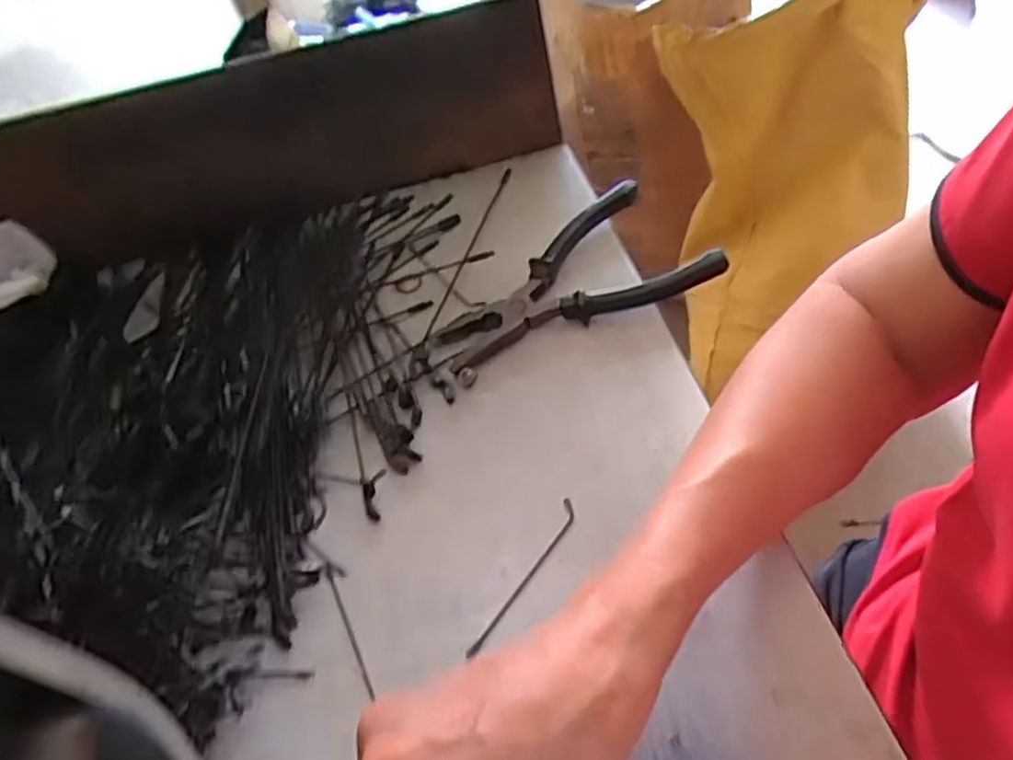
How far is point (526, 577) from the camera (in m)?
0.336
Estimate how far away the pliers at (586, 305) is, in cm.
44.8
